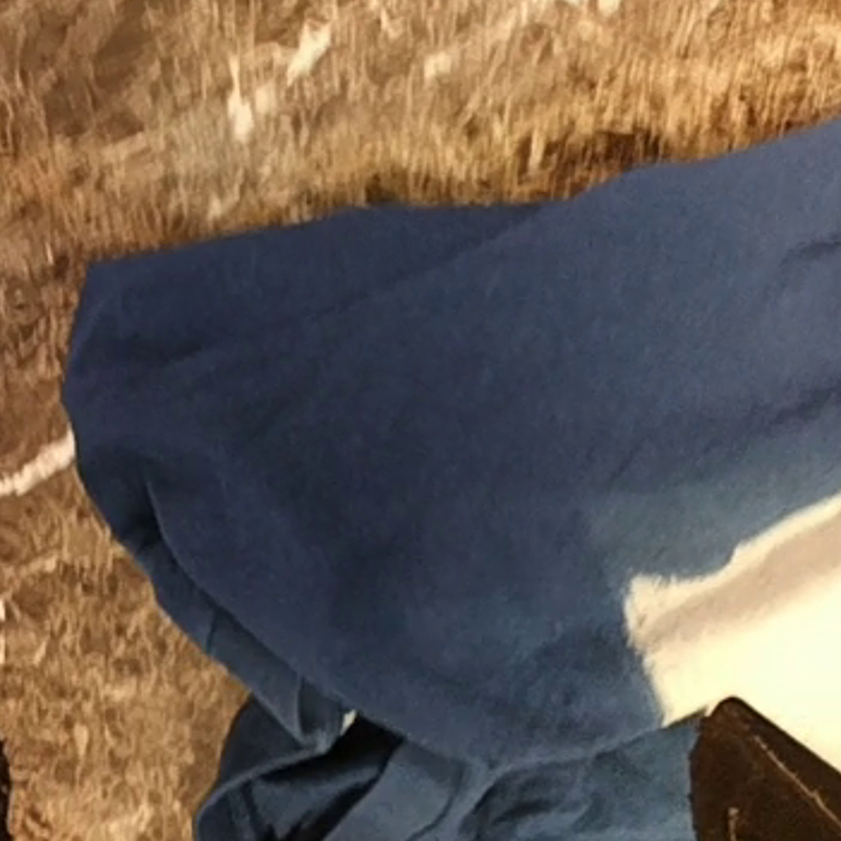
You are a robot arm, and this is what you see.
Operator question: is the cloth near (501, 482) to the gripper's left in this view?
No
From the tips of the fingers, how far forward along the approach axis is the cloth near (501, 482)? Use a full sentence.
Projected onto the approach axis, the distance from the fingertips to the cloth near (501, 482) comes to 3.5 inches.
